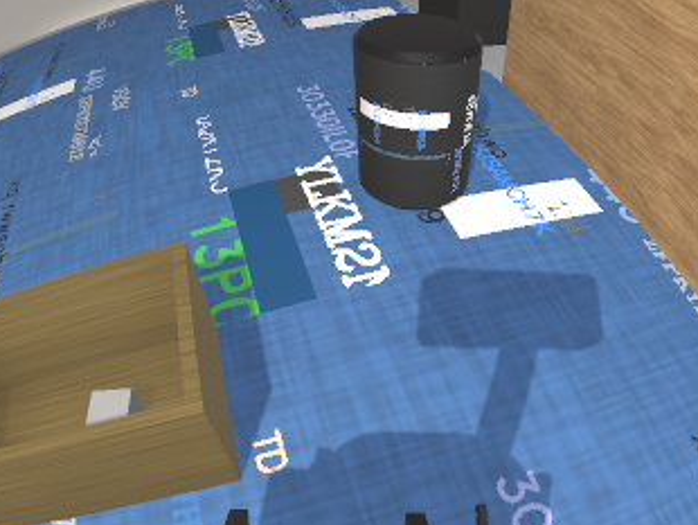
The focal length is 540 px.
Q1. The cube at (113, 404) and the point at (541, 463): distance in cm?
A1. about 20.2 cm

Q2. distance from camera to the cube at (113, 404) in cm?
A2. about 23.0 cm

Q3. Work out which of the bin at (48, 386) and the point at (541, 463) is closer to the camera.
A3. the point at (541, 463)

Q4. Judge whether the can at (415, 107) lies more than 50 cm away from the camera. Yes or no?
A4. no

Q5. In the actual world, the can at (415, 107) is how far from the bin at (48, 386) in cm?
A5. about 25.4 cm

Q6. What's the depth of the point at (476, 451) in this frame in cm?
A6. about 23.3 cm

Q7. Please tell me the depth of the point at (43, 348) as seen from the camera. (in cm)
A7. about 25.3 cm

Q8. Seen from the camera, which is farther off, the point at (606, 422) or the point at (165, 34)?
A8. the point at (165, 34)

